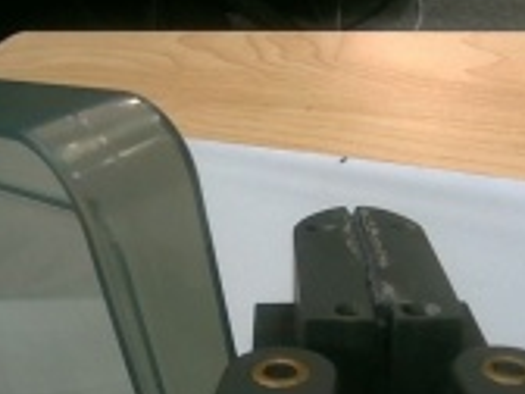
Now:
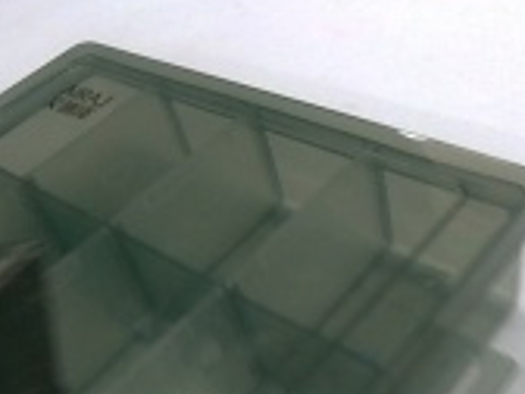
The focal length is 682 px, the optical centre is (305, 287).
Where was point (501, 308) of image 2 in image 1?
out of view
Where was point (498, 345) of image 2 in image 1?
out of view
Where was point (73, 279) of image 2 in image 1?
out of view
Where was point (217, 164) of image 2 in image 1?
out of view
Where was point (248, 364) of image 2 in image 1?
out of view
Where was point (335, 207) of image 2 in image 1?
out of view
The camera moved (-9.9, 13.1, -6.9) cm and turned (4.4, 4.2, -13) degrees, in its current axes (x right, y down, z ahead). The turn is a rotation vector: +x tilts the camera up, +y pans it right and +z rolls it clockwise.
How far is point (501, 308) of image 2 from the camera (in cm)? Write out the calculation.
Match in image 1: out of view, so can't triangulate
Depth by eye ≈ 19.8 cm
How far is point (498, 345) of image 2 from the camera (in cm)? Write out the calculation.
Match in image 1: out of view, so can't triangulate
Depth by eye ≈ 19.6 cm
